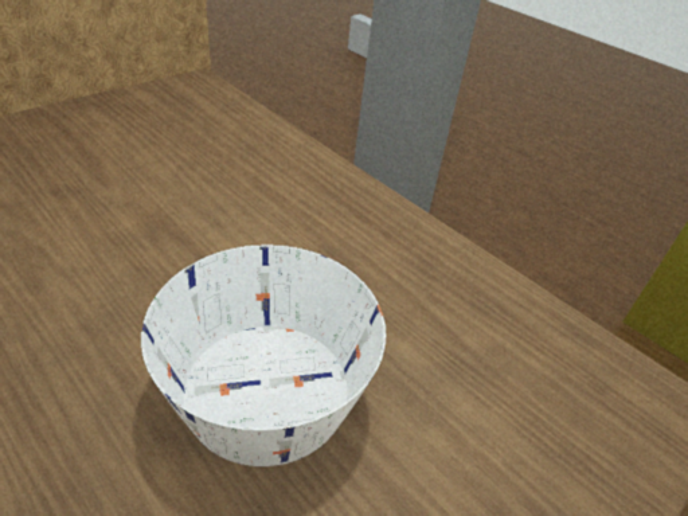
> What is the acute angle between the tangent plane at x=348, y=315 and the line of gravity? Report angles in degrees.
14 deg
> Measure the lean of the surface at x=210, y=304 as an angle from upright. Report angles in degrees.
14 deg
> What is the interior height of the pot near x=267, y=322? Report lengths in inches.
4.2 inches
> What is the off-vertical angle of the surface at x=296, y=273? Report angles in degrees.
13 deg
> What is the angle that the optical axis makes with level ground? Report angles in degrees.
41 deg
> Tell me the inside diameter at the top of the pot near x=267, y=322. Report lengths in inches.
8.9 inches
